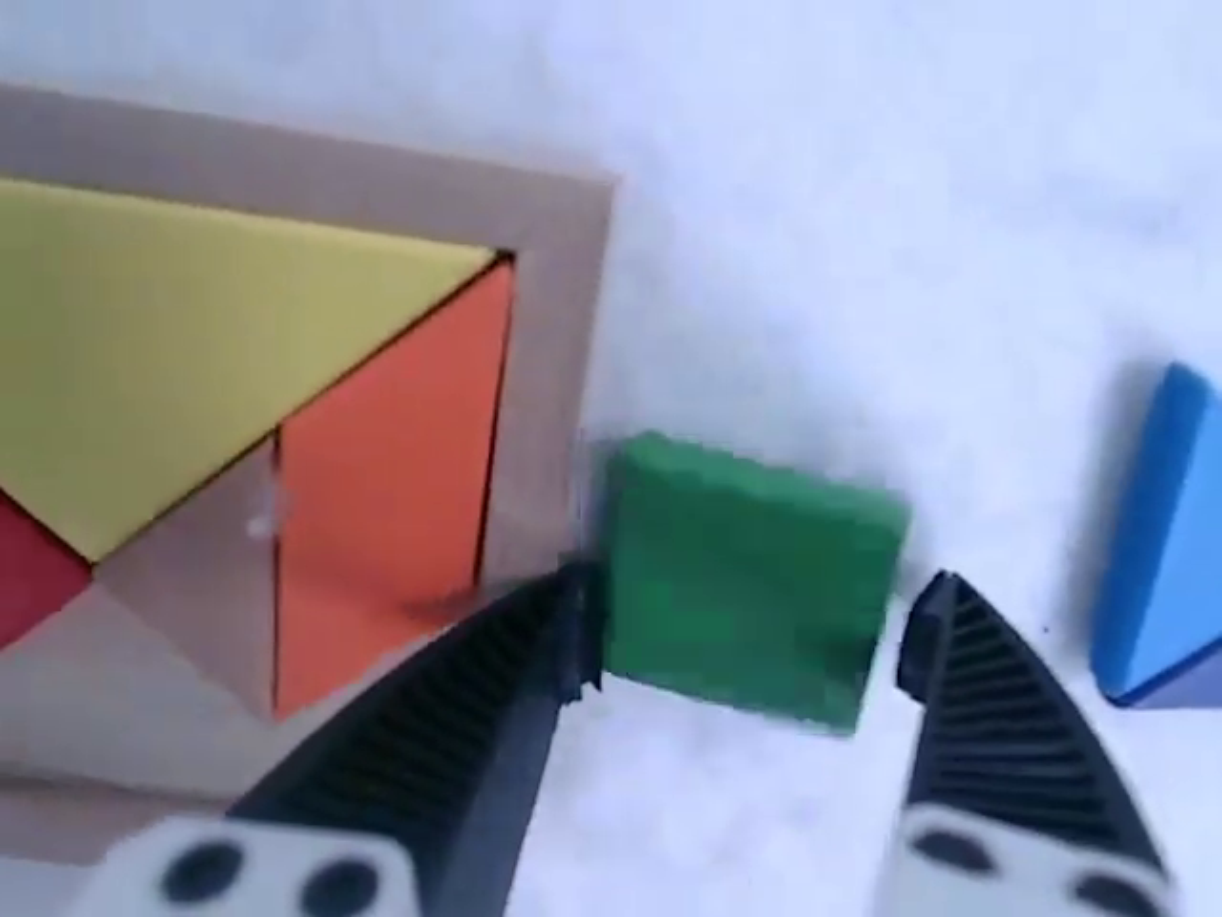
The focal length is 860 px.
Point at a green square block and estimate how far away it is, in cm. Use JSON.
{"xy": [749, 575], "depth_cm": 12.3}
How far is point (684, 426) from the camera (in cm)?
12.4
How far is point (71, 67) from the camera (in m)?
0.103
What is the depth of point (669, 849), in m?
0.162
